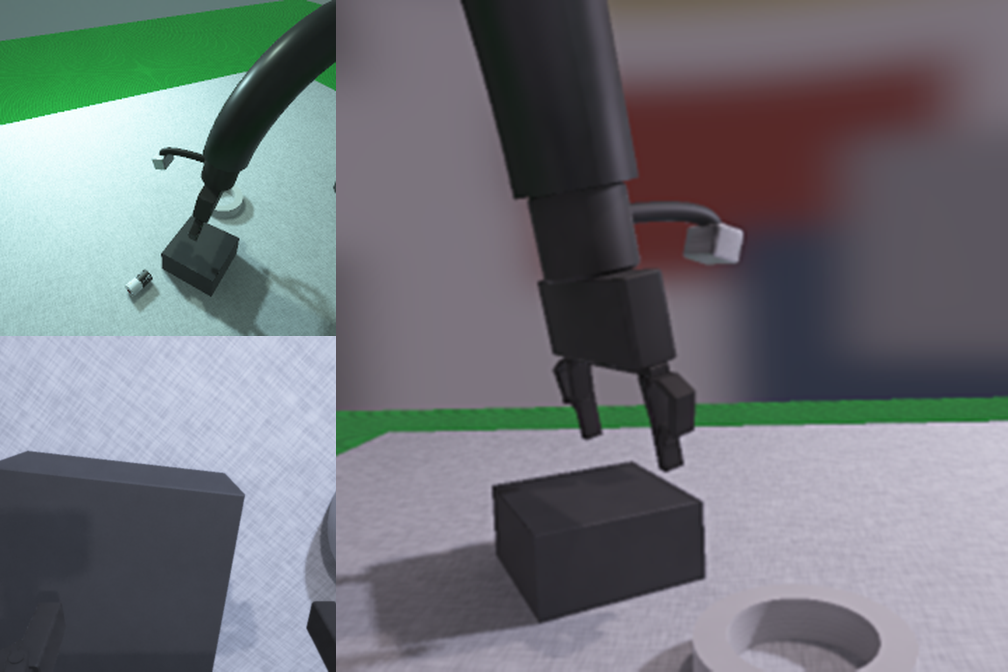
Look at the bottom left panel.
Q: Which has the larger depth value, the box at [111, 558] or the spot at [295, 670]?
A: The spot at [295, 670] lies farther out.
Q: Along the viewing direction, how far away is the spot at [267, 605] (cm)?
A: Somewhere near 24.2 centimetres.
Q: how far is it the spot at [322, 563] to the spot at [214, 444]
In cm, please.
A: 10.6 centimetres or so.
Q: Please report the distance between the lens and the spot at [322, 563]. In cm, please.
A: It's 23.4 centimetres away.
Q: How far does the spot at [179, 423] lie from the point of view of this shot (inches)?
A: Somewhere near 8.2 inches.
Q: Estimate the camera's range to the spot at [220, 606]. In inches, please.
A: The depth is 7.0 inches.
